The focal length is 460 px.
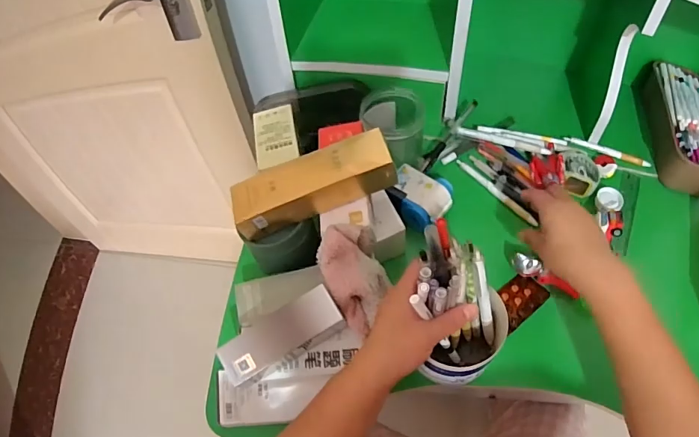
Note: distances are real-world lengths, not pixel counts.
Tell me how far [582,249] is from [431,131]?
350 mm

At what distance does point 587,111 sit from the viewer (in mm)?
636

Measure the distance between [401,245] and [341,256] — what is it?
0.100 m

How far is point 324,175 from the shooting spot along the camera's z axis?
1.544ft

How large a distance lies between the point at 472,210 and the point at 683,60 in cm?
49.8

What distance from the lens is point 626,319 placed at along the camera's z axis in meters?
0.329

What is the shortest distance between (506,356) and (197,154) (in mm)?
765

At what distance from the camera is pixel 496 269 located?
548mm

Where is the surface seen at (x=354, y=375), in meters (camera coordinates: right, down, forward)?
(0.002, 0.141, 0.399)

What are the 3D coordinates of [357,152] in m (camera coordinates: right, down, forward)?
(0.007, -0.068, 0.472)

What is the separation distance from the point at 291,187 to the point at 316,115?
51.3 cm

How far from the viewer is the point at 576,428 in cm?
57.9

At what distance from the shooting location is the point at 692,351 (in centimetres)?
43.9

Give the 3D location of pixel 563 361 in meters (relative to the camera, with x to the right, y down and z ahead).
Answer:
(0.246, 0.165, 0.472)

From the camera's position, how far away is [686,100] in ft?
1.900

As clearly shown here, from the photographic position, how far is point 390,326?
0.409 metres

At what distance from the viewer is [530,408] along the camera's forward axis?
0.626 meters
